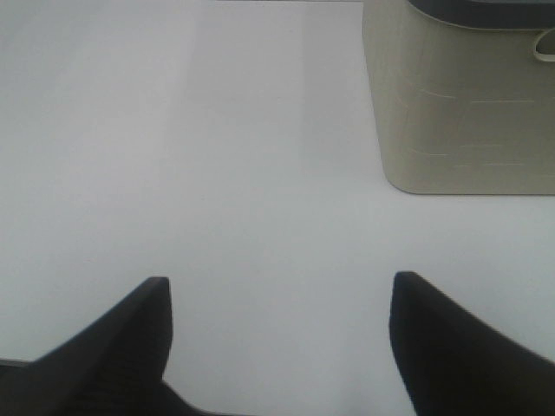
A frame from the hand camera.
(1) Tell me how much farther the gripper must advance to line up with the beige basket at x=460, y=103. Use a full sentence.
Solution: Measured along the approach axis, the fingertips are short of the beige basket at x=460, y=103 by 9.0 inches.
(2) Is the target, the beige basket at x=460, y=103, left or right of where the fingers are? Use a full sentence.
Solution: To grasp the beige basket at x=460, y=103, the jaws have to slide right.
